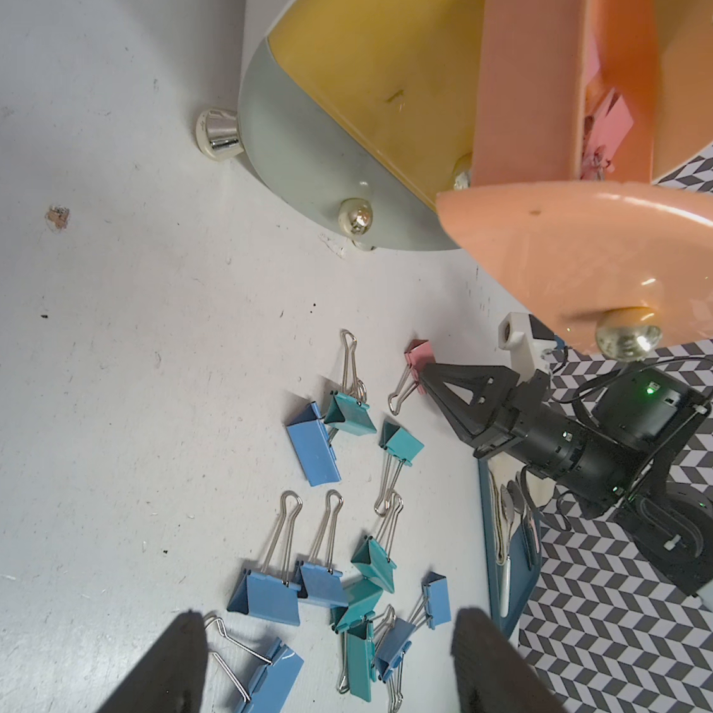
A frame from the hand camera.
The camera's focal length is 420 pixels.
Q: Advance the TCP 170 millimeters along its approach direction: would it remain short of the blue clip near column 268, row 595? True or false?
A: False.
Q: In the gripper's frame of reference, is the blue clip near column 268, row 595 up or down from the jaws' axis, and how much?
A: The up/down offset of the blue clip near column 268, row 595 from the tool axis, in the end effector's frame, is 160 millimeters down.
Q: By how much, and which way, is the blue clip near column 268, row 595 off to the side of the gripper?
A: Centering the tool tip on the blue clip near column 268, row 595 calls for a sideways translation of 26 millimeters to the left.
